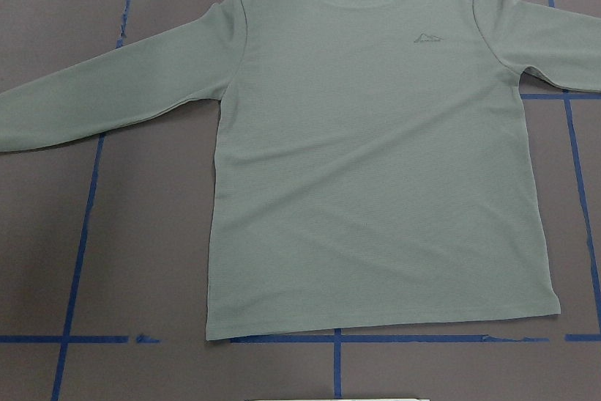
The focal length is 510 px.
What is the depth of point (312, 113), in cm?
88.9
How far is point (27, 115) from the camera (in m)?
0.88
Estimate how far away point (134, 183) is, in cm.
83.4
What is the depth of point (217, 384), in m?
0.73
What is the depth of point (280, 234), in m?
0.81
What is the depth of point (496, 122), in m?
0.88
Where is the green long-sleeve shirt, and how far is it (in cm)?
(373, 171), 85.2 cm
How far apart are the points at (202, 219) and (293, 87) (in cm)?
27.5
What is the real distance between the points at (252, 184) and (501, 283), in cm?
42.3
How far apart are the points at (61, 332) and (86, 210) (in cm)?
18.6
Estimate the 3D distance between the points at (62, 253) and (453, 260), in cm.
60.8
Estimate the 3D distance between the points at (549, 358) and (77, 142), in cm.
82.4
